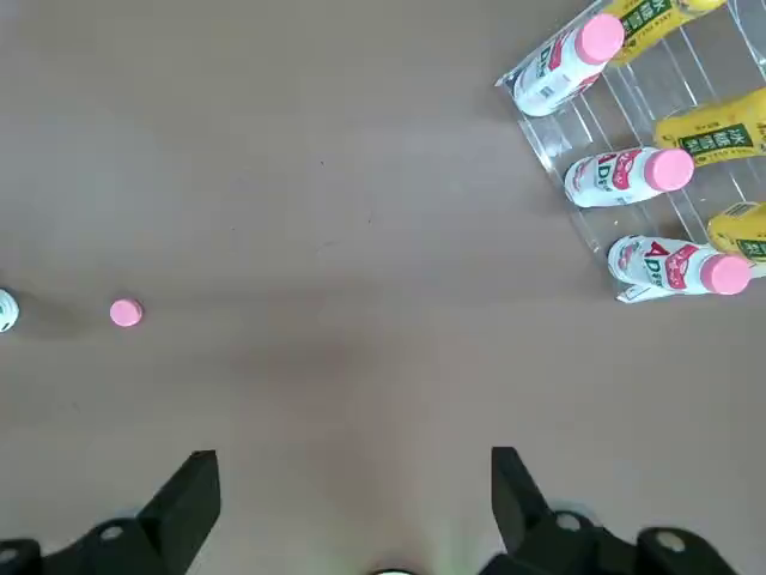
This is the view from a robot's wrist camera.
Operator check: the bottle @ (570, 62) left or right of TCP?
right

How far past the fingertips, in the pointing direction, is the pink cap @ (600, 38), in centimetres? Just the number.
29.4

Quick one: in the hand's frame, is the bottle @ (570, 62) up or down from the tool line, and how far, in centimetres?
24.0 up

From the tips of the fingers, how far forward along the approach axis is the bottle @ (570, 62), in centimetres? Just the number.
32.3

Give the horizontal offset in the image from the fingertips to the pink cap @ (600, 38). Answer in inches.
8.0 right

